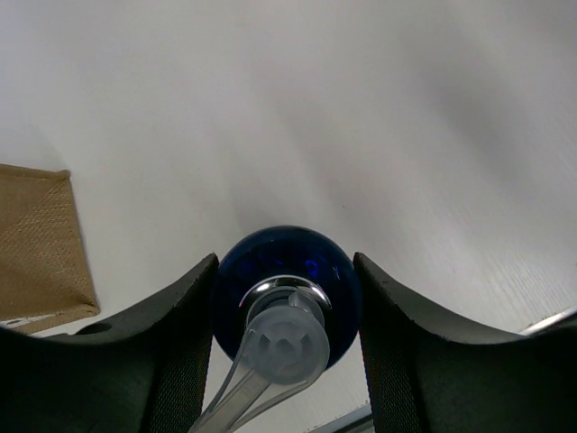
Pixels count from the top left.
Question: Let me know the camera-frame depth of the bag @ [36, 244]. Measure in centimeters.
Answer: 27 cm.

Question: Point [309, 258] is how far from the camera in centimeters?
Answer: 11 cm.

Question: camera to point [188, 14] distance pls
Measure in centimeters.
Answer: 32 cm.

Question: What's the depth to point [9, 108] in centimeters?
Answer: 36 cm.

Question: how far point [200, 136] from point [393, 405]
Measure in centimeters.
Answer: 28 cm.

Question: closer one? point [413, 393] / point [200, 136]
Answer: Point [413, 393].

